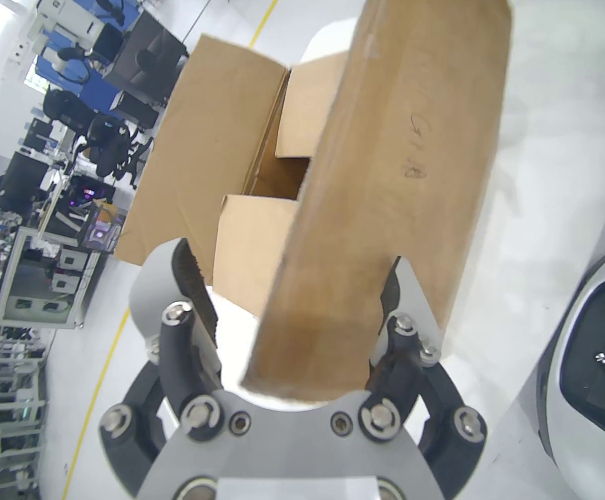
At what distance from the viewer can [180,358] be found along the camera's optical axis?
0.069 meters

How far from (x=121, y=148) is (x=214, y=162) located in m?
3.361

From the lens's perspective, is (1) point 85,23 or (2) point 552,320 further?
(1) point 85,23

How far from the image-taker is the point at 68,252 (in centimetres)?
251.1

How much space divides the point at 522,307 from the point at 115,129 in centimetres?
370.9

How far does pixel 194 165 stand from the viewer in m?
0.274

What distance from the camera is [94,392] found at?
2.251 metres

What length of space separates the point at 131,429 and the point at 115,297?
318.0 cm

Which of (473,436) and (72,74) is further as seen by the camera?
(72,74)

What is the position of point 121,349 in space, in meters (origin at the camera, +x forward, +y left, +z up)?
(2.116, 1.725, -0.945)

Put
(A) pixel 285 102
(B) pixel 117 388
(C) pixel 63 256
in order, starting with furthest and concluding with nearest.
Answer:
1. (C) pixel 63 256
2. (B) pixel 117 388
3. (A) pixel 285 102

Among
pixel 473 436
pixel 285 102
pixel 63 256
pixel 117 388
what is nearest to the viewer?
pixel 473 436

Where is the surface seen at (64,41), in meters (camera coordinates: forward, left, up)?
(2.238, 2.607, 2.295)

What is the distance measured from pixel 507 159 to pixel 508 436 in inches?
31.51

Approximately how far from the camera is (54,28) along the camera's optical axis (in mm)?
2048

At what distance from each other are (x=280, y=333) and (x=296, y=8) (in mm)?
2809

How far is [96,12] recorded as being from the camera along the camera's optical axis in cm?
222.8

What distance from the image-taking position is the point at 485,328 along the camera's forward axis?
0.850 ft

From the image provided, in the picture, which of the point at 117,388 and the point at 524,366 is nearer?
the point at 524,366

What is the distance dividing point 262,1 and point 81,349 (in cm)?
453.1

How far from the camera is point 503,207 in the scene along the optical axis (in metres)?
0.277

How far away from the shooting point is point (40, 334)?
375.2 centimetres

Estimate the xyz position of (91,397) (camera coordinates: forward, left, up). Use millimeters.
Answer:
(2253, 2230, -1559)
